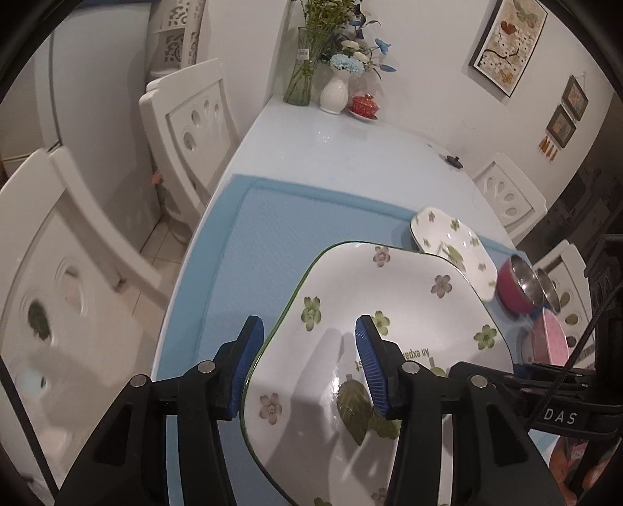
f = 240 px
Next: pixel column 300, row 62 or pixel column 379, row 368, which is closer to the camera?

Pixel column 379, row 368.

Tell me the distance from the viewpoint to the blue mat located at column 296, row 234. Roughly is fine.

About 295 millimetres.

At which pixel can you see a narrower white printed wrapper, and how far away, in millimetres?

No narrower white printed wrapper in view.

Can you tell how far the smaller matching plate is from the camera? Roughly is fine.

About 371 millimetres.

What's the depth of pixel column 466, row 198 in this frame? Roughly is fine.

About 570 millimetres.

